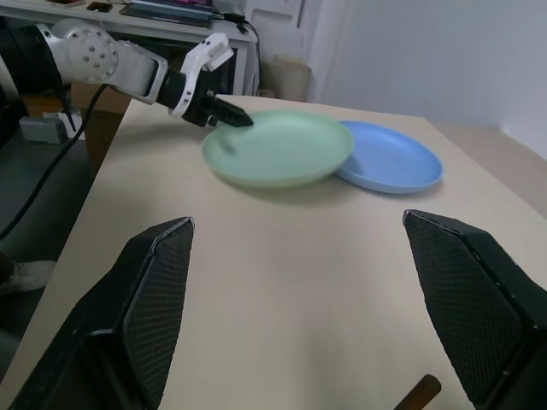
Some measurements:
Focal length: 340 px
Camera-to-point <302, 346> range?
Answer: 24.6 cm
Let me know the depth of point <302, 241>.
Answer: 33.8 cm
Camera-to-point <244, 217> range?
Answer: 35.7 cm
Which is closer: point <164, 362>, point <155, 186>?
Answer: point <164, 362>
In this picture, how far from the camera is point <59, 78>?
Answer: 35.4 cm
